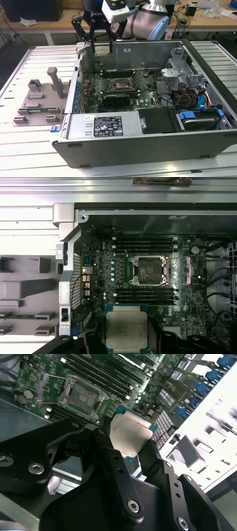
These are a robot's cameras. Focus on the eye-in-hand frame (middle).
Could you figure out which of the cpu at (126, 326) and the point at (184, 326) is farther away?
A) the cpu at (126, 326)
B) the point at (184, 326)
B
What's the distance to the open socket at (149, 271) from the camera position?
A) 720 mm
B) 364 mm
B
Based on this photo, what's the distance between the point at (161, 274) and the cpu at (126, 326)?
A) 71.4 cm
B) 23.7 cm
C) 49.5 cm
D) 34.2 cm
B
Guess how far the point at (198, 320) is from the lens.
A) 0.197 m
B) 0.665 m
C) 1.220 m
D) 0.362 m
D
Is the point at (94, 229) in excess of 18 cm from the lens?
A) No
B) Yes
B
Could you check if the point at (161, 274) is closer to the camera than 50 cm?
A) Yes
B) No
A
